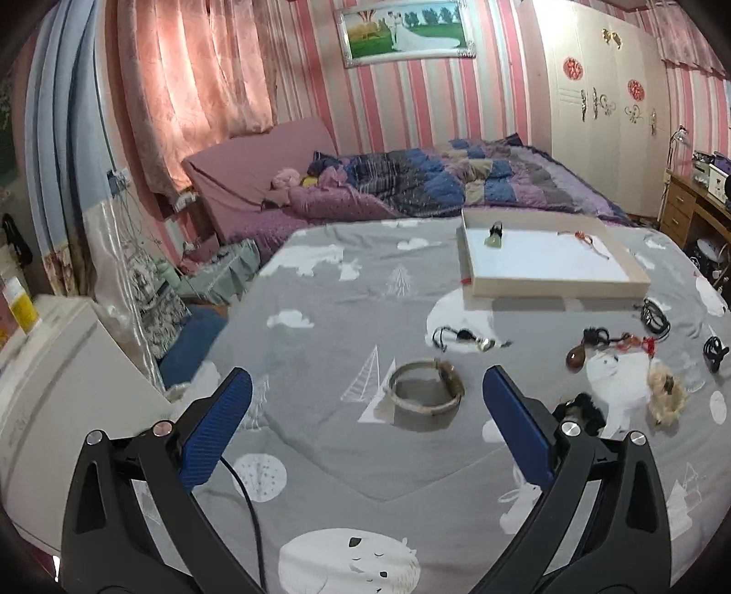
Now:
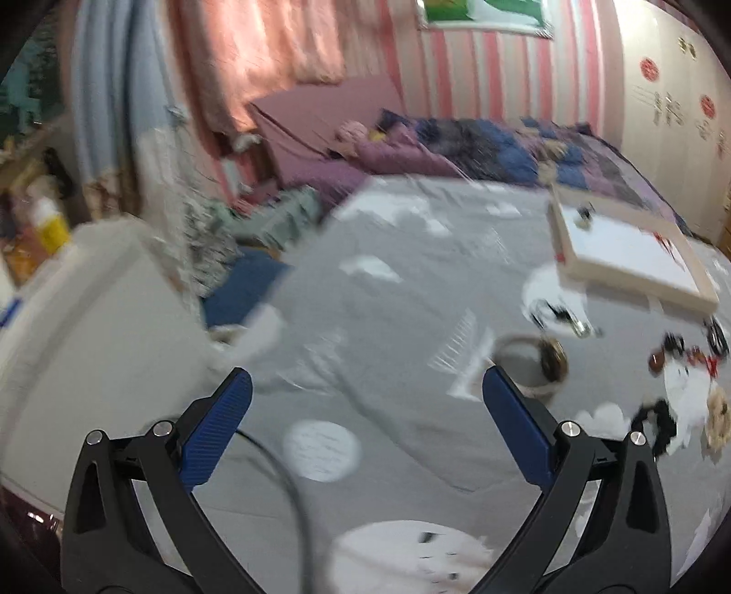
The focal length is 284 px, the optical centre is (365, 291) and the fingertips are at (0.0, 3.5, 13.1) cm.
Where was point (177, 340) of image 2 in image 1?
[140, 399]
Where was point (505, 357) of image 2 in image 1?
[408, 383]
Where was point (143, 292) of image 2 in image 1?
[106, 360]
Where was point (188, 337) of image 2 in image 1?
[148, 396]
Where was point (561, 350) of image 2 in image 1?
[453, 371]
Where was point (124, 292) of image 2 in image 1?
[91, 360]
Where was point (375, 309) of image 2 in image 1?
[294, 355]
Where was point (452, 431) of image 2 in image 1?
[363, 451]
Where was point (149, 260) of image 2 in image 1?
[105, 329]
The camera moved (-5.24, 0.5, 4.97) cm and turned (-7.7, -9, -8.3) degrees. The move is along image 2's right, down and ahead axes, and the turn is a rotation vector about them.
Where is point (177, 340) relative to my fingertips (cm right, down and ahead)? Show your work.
Same point in image 1: (140, 399)
Lens distortion: too large to triangulate
Estimated depth ≈ 23.1 cm
Right of the camera ≈ -18.4 cm
Down from the camera ≈ 4.8 cm
From the fingertips = (right, down, depth) - fingertips = (-18.4, 4.8, 23.1) - (0.0, 3.5, 13.1) = (-18.4, 1.3, 10.0) cm
Between the fingers? no
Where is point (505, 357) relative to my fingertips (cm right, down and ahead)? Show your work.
Same point in image 1: (408, 383)
Lens distortion: too large to triangulate
Estimated depth ≈ 23.8 cm
Right of the camera ≈ 13.1 cm
Down from the camera ≈ 6.2 cm
From the fingertips = (right, down, depth) - fingertips = (13.1, 6.2, 23.8) - (0.0, 3.5, 13.1) = (13.1, 2.7, 10.7) cm
Between the fingers? no
